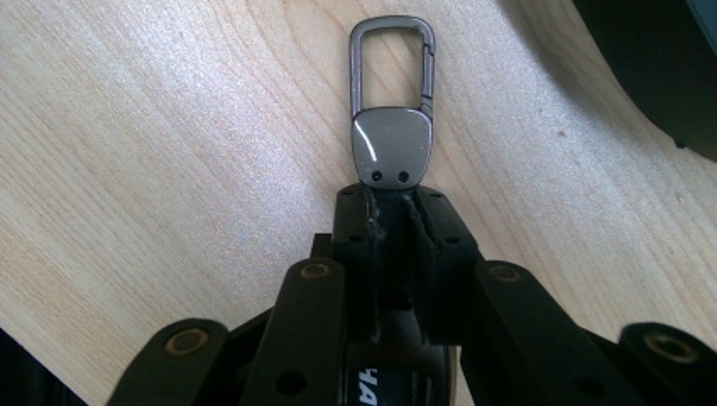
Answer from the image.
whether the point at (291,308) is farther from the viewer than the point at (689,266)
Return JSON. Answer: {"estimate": false}
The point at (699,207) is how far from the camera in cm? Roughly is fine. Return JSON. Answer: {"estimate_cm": 11}
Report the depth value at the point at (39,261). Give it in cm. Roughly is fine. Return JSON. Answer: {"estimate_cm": 11}
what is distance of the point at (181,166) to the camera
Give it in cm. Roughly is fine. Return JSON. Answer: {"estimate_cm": 10}
